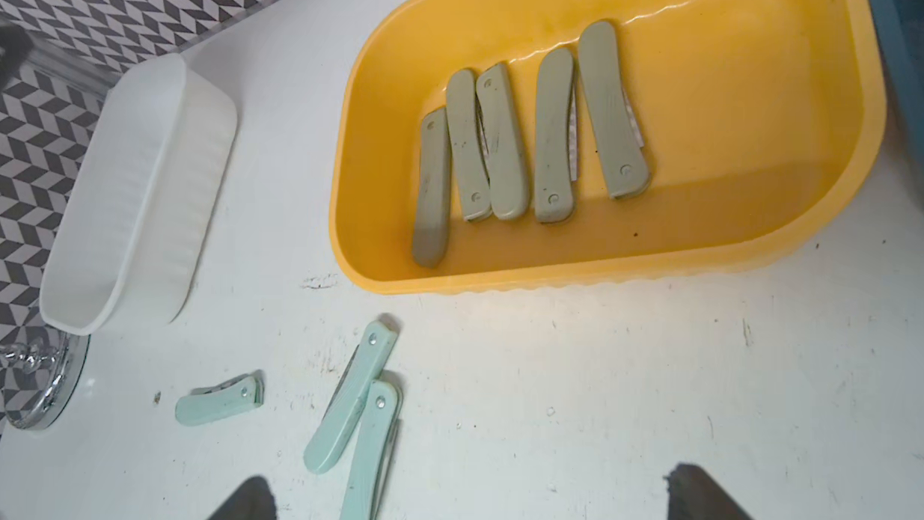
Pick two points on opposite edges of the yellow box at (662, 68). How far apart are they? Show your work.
Physical span ≈ 24.8 cm
Endpoints: (346, 96), (876, 50)
Span in the image = √((876 − 346)² + (96 − 50)²) = 532 px
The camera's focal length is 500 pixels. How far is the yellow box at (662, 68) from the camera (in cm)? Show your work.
Depth = focal length × physical span ÷ span in the image = 500 × 24.8 ÷ 532 = 23.3 cm
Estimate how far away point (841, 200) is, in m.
0.159
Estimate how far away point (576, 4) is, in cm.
27.8
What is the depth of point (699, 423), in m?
0.209
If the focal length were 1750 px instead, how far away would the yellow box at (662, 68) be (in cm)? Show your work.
Depth = focal length × physical span ÷ span in the image = 1750 × 24.8 ÷ 532 = 81.6 cm
